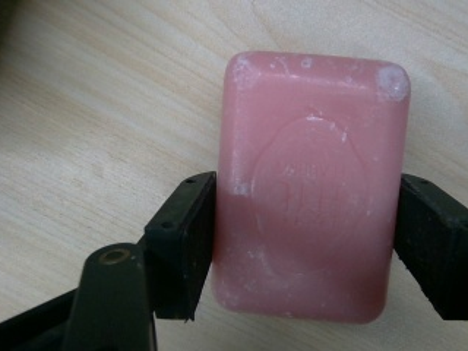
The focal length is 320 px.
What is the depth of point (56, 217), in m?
0.12
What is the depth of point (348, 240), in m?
0.08
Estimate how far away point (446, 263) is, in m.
0.07
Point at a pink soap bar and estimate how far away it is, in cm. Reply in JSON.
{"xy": [316, 107], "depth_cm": 8.0}
